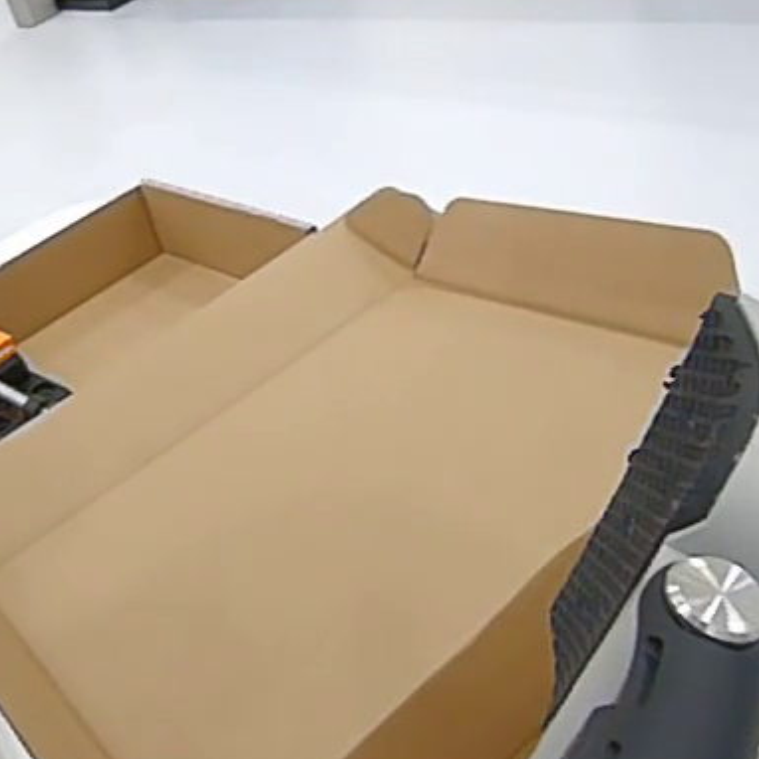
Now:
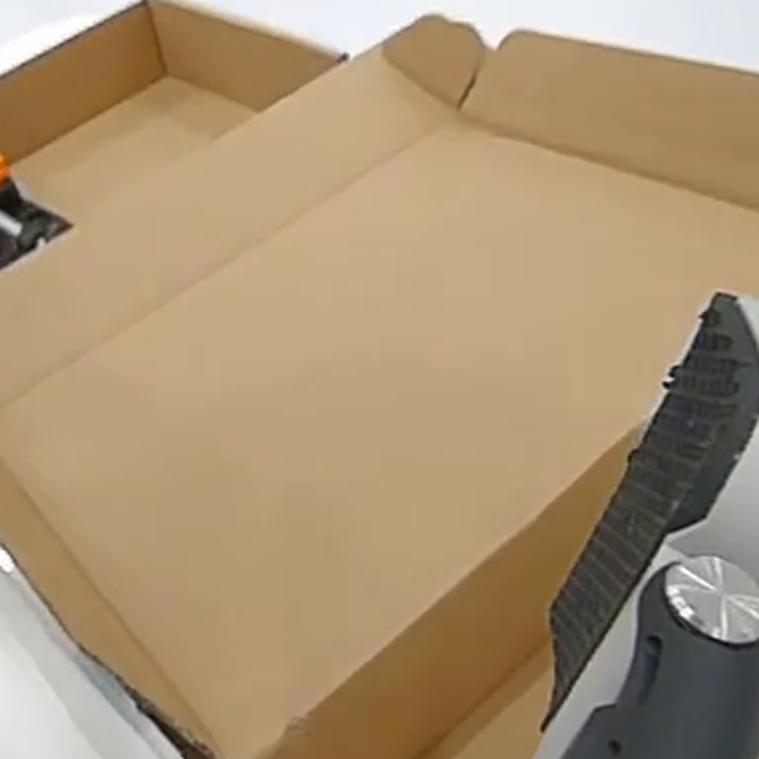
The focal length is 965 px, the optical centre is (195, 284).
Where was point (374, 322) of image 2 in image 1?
[339, 467]
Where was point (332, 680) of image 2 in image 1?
out of view
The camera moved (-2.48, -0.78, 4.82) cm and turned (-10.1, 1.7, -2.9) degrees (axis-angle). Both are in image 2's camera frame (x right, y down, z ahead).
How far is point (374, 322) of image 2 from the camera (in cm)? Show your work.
Match in image 1: (339, 467)
Lens distortion: small
Corrected for the turn = (339, 467) rotated by (10.1, -1.7, 2.9) degrees = (303, 301)
Parallax in x = 303 - 374 = -71 px
Pixels from centre = 303 - 195 = 108 px
Depth = (focal length · move right - pixels from centre · move ahead) / parallax = (965 · (-2.48) - 108 · 4.82) / (-71) = (-2393.2 - 520.56) / (-71) = -2913.76 / (-71) = 41.0 cm
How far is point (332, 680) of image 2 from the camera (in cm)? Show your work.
Match in image 1: out of view, so can't triangulate
Depth ≈ 28.2 cm
